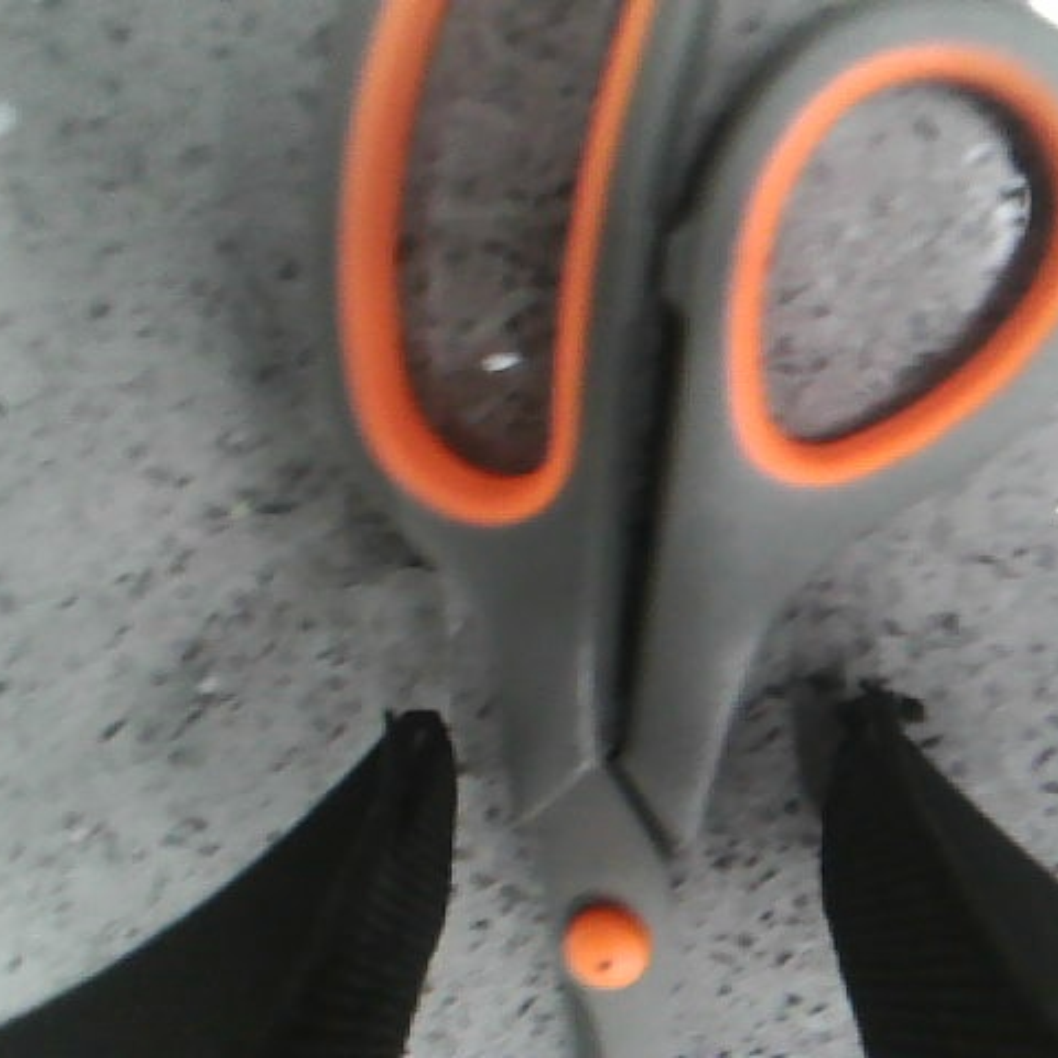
Accounting for perspective, the smaller of the orange pivot screw and the orange-lined handle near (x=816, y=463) is the orange pivot screw.
Which way the orange pivot screw moves to reach the orange-lined handle, left or right in the image: right.
Left/right direction to push the orange-lined handle to the scissors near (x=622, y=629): left.
The answer for where the orange-lined handle is vertically in the image relative to the orange pivot screw is up.
The orange pivot screw is the target; the vertical direction the scissors needs to travel in the image is down.
